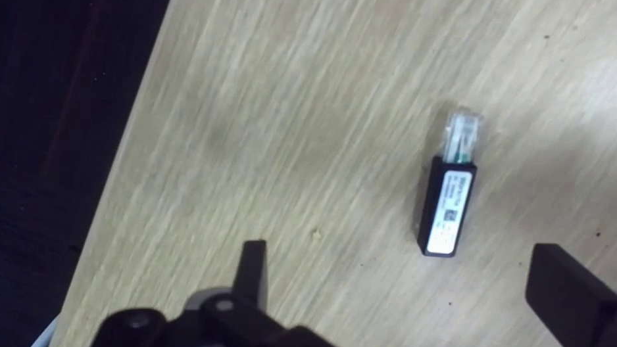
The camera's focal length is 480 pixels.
Query: Work out how far the pale wooden table at pixel [312, 125] is from point [283, 264].
Result: Around 0.060 m.
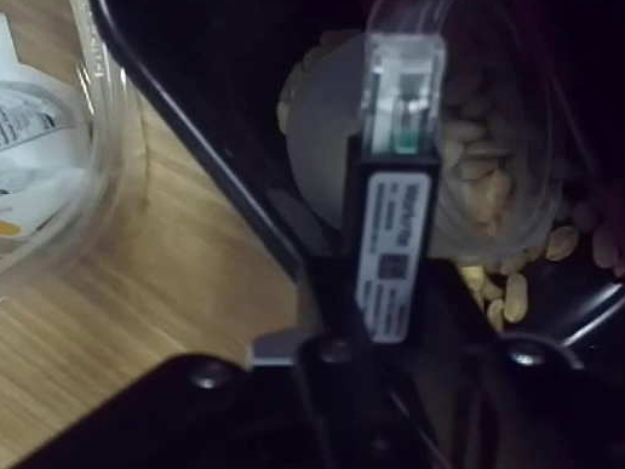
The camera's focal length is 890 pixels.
Query: Work out how far point [101, 362] is from point [487, 467].
Result: Around 0.253 m.
